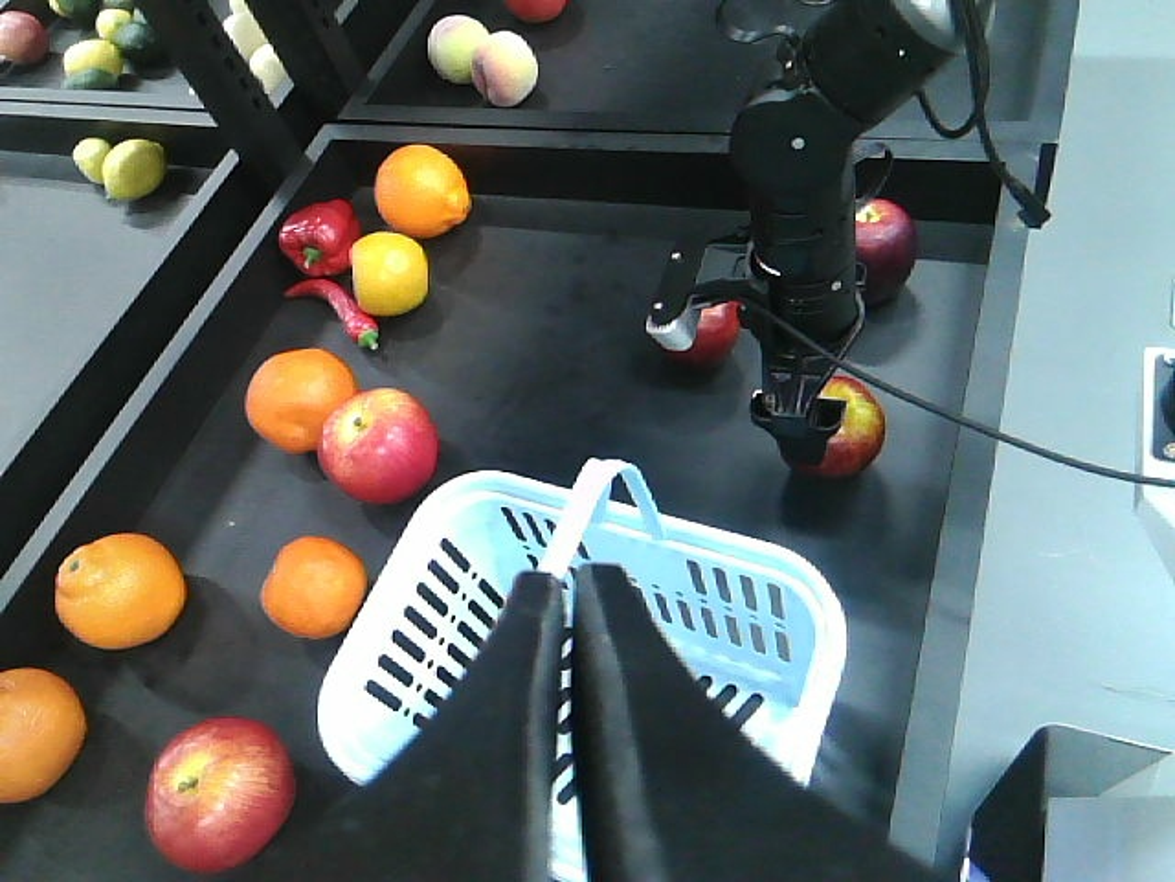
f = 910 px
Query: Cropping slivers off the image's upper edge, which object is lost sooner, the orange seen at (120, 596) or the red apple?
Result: The orange
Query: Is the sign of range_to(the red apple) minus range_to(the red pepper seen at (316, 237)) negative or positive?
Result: Negative
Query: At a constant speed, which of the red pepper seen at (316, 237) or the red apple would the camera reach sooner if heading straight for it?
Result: The red apple
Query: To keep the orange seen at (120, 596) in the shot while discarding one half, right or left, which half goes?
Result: Right
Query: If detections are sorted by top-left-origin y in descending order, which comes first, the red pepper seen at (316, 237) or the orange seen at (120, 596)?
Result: The orange
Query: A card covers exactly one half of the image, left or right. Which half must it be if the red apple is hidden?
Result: Left
